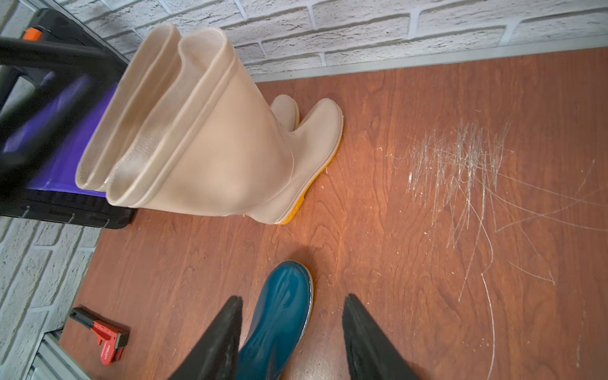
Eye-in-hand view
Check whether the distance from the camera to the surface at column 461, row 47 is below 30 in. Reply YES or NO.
YES
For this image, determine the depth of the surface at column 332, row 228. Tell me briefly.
14.2 in, roughly.
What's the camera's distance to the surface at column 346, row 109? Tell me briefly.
About 16.2 in from the camera.
